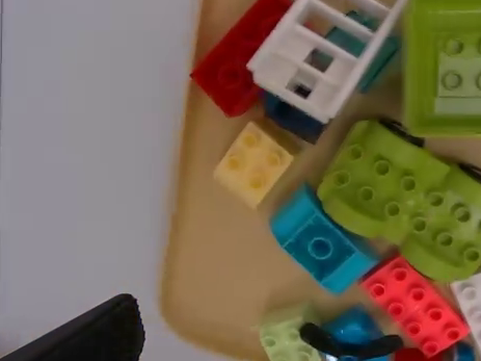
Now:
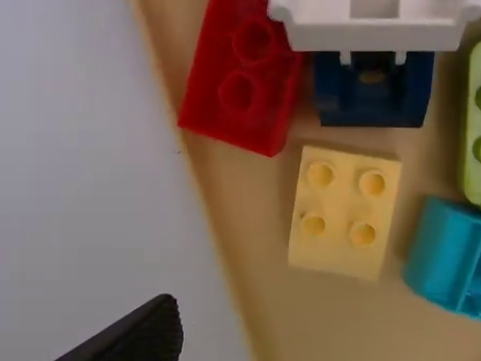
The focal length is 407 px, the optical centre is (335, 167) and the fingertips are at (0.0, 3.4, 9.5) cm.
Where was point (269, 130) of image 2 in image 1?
[235, 103]
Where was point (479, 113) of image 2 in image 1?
[345, 155]
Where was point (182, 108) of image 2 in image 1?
[195, 68]
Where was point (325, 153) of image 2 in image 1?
[258, 131]
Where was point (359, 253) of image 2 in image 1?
[250, 190]
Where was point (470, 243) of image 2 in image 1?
[305, 217]
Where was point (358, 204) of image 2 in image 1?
[261, 165]
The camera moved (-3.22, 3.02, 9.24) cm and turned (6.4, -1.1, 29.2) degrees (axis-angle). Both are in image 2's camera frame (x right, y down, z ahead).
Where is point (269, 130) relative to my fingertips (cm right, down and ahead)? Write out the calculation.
In image 1: (235, 103)
Lens distortion: small
Corrected for the turn = (235, 103) rotated by (-6.4, 1.1, -29.2) degrees = (236, 201)
Shift in y = 201 - 130 = 71 px
Pixels from centre = 201 - 167 = 34 px
Depth = (focal length * move down - pixels from centre * move ahead) / shift = (407 * 3.02 - 34 * 9.24) / 71 = (1229.14 - 314.16) / 71 = 914.98 / 71 = 12.9 cm
Right of the camera = (x - centre x) * depth / focal length = (269 - 335) * 12.9 / 407 = -2.1 cm
Down from the camera = (y - centre y) * depth / focal length = (130 - 167) * 12.9 / 407 = -1.2 cm
From the fingertips = (right, down, depth) - fingertips = (-2.1, -1.2, 12.9) - (0.0, 3.4, 9.5) = (-2.1, -4.6, 3.4) cm
Would the fingertips close on that exact spot? no
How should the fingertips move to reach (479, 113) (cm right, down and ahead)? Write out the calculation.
In image 1: (345, 155)
Lens distortion: small
Corrected for the turn = (345, 155) rotated by (-6.4, 1.1, -29.2) degrees = (357, 193)
Shift in x = 357 - 479 = -122 px
Pixels from centre = 357 - 335 = 22 px
Depth = (focal length * move right - pixels from centre * move ahead) / shift = (407 * (-3.22) - 22 * 9.24) / (-122) = (-1310.54 - 203.28) / (-122) = -1513.82 / (-122) = 12.4 cm
Right of the camera = (x - centre x) * depth / focal length = (479 - 335) * 12.4 / 407 = 4.4 cm
Down from the camera = (y - centre y) * depth / focal length = (113 - 167) * 12.4 / 407 = -1.6 cm
From the fingertips = (right, down, depth) - fingertips = (4.4, -1.6, 12.4) - (0.0, 3.4, 9.5) = (4.4, -5.0, 2.9) cm
Would the fingertips close on that exact spot? no
